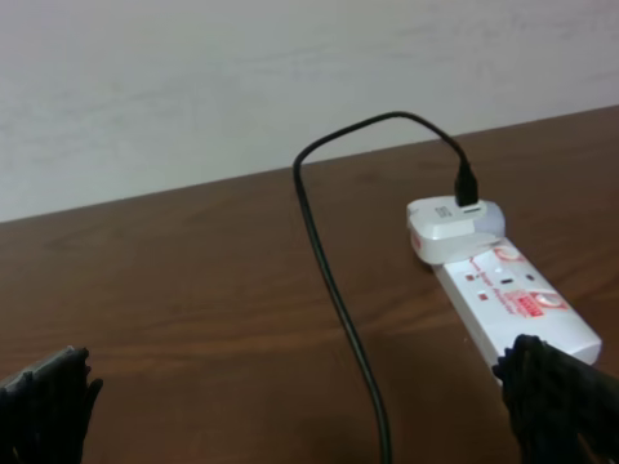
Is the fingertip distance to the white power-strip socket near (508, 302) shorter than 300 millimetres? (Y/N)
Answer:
Y
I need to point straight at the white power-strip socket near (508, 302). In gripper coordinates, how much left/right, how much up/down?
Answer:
right: 153 millimetres, down: 93 millimetres
